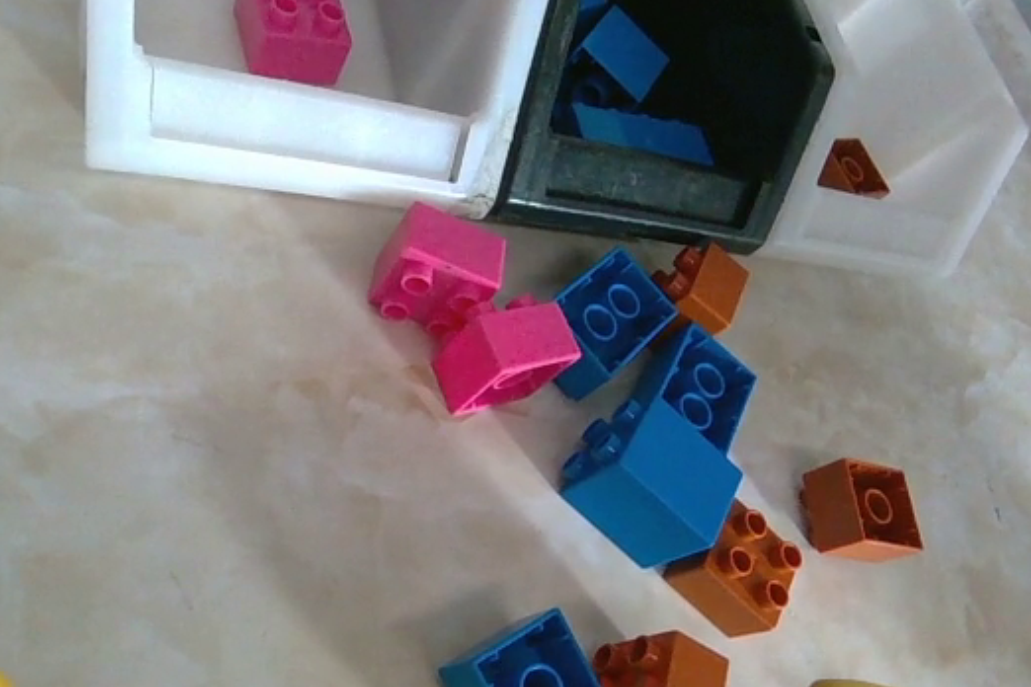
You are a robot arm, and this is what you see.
To put a marker next to the orange brick @ (856, 504) on the side farthest from the orange lego @ (662, 682), should it go on the right or left of the orange brick @ (856, 504) in the photo?
right
If you rotated this photo by 180 degrees, would the orange lego @ (662, 682) be the lower of the two, compared with the orange brick @ (856, 504)?
no
In a left-right mirrored copy of the photo, which side of the orange brick @ (856, 504) is the orange lego @ (662, 682) on, right or left?
right
